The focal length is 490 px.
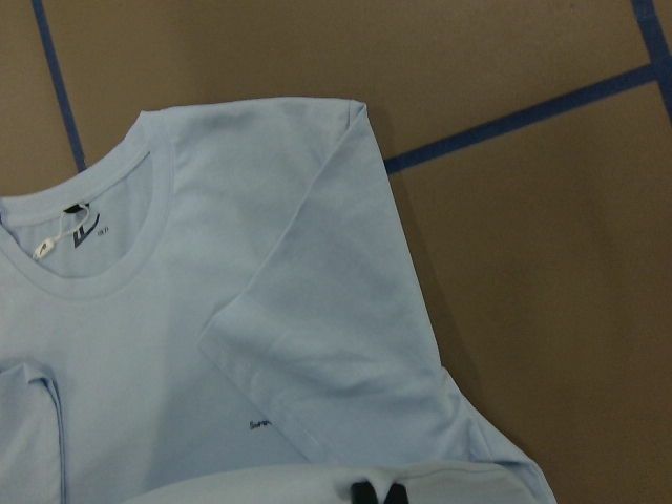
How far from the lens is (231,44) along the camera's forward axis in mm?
343

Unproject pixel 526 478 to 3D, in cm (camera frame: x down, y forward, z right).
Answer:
(13.6, 29.0, 11.3)

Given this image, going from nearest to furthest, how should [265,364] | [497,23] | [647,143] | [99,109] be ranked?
[647,143], [497,23], [265,364], [99,109]

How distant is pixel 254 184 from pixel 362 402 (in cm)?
16.5

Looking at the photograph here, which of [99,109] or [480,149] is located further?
[99,109]

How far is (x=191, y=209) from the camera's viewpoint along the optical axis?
1.158 ft

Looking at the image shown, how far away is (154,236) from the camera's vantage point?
1.188 ft

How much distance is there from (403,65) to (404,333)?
0.171 m

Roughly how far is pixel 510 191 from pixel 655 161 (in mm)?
78

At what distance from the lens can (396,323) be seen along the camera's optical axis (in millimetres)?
313

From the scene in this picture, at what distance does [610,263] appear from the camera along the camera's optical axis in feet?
0.916

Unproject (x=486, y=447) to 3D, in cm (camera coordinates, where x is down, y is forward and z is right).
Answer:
(12.1, 29.8, 9.2)

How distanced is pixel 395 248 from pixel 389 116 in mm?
85

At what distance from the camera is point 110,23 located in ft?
1.222

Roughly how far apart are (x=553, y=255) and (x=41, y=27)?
425mm

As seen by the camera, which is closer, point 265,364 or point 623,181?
point 623,181

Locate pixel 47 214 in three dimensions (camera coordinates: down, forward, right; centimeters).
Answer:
(-2.9, 39.0, -23.3)

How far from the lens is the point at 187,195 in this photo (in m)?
0.354

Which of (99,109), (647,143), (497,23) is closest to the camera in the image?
(647,143)

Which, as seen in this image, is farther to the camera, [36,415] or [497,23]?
[36,415]

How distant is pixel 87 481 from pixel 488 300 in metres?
0.341

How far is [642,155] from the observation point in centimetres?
27.3

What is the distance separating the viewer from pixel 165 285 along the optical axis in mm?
361
